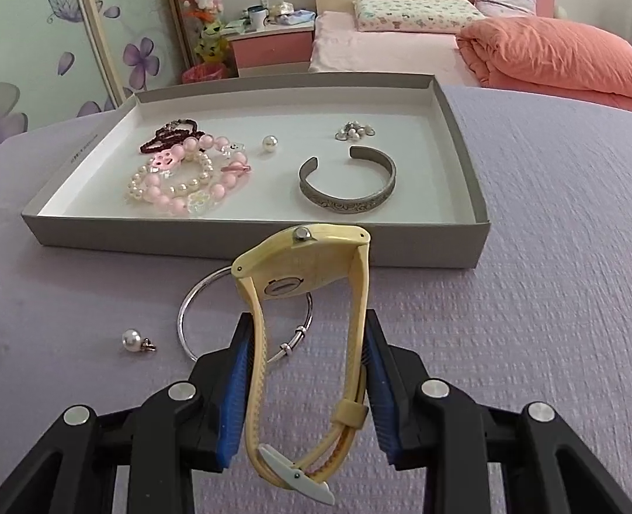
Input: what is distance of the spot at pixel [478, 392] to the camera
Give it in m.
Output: 0.145 m
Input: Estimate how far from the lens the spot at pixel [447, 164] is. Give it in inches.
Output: 9.7 in
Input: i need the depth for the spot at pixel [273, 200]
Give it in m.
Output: 0.241 m
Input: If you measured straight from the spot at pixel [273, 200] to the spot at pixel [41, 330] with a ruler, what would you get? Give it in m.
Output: 0.185 m
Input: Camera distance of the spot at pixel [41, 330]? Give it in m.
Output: 0.184 m
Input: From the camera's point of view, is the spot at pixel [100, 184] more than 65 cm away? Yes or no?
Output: no
